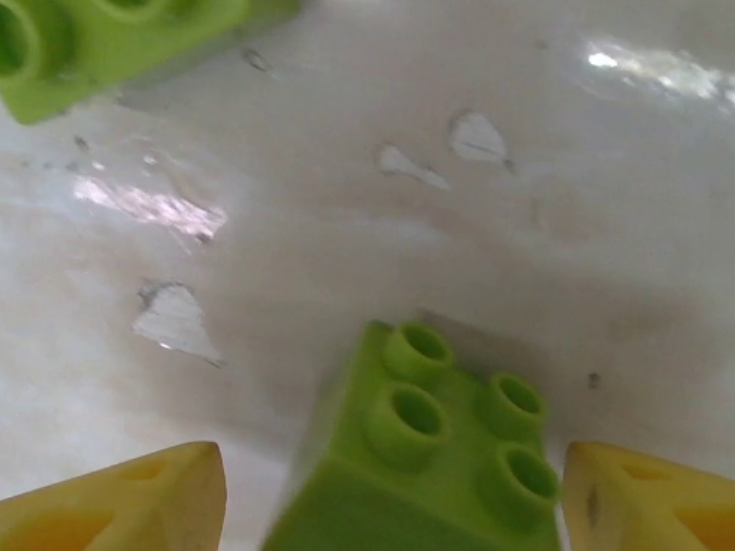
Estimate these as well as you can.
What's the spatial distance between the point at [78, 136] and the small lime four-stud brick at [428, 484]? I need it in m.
Approximately 0.07 metres
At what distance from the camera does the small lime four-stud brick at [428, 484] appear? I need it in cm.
Approximately 7 centimetres
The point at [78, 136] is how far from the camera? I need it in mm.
Approximately 87 millimetres
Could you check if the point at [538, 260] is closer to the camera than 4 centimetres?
Nope
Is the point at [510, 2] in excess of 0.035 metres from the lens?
Yep
